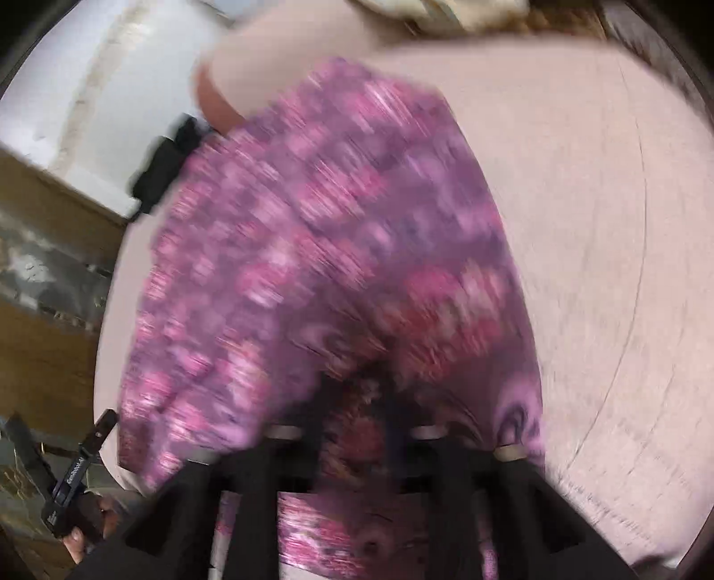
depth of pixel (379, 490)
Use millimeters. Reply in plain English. Pixel (379, 490) has a depth from the camera of 102mm.
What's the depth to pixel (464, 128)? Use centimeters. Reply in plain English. Seen from the camera, pixel (464, 128) lies at a depth of 16.5cm.
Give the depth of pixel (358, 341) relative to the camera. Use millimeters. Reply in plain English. Seen from the camera, pixel (358, 341) lies at a depth of 139mm.
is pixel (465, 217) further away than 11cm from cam Yes
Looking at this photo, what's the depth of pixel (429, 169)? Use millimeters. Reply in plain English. The distance from the camera to pixel (429, 169) is 157mm.
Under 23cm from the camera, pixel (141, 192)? No
